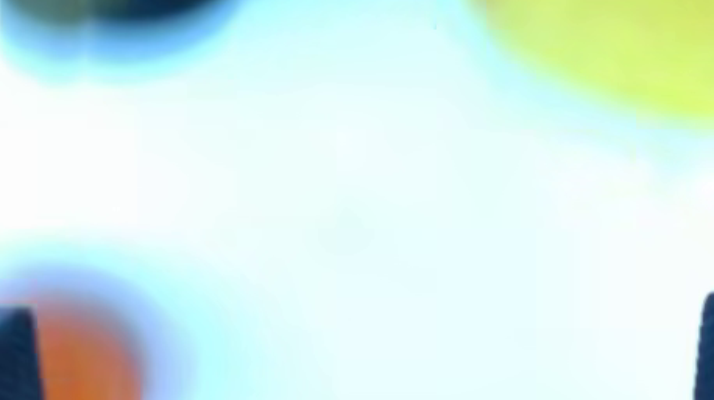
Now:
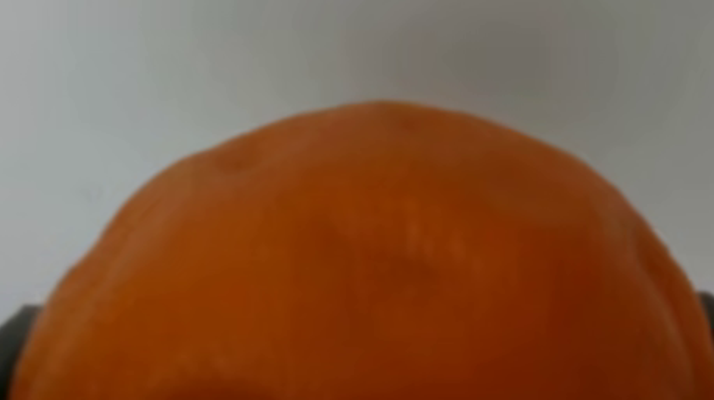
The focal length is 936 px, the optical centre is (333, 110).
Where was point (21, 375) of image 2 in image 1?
on the gripper
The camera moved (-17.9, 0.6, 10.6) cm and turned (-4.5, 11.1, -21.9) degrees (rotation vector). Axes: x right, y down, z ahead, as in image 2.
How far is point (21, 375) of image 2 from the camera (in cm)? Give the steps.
Match in image 1: it moves with the camera, so can't triangulate
Depth by eye ≈ 8.9 cm
